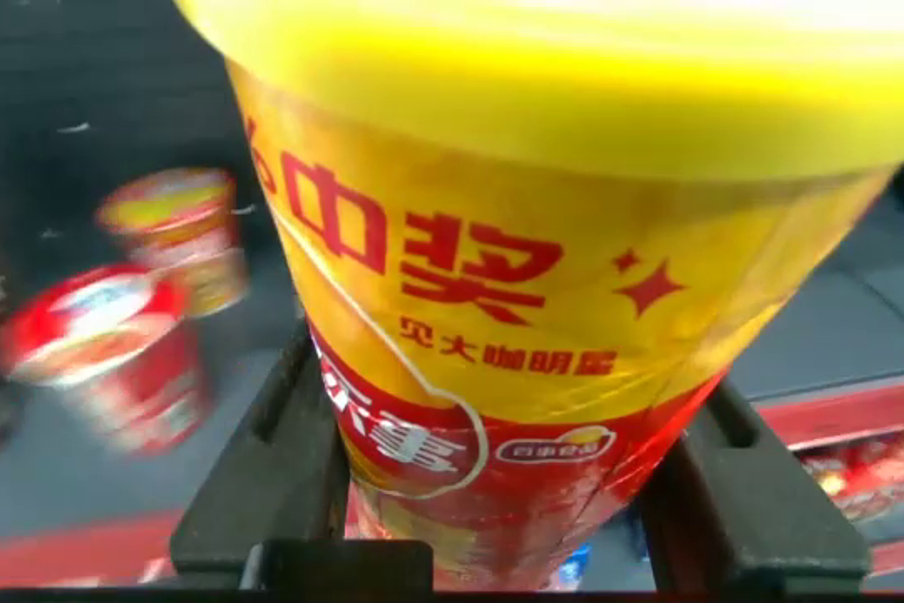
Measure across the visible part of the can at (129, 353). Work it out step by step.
True size ≈ 12.4 cm
Edge pixels: (41, 295), (207, 406)
Apparent size = sqrt((207 - 41)^2 + (406 - 295)^2) = 200 px
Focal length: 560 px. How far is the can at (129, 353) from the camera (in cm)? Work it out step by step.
Depth = focal length * true size / apparent size = 560 * 12.4 / 200 = 34.7 cm
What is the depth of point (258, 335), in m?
0.463
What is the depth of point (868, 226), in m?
0.585
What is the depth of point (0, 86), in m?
0.425
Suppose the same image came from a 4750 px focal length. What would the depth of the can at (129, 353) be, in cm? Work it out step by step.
Depth = focal length * true size / apparent size = 4750 * 12.4 / 200 = 294.5 cm
